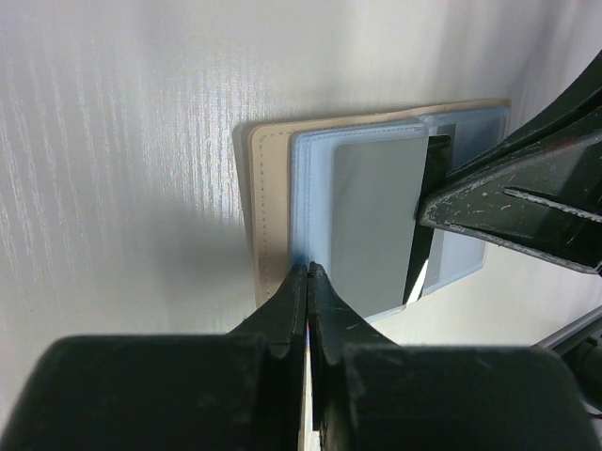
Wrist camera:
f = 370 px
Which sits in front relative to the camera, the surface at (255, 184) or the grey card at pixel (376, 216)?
The surface at (255, 184).
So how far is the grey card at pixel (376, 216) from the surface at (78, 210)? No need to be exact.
11cm.
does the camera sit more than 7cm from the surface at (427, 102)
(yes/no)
Yes.
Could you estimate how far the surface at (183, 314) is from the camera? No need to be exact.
13cm.
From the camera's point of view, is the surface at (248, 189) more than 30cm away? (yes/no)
No.
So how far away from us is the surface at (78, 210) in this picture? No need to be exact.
10cm.
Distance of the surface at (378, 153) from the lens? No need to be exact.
15cm.
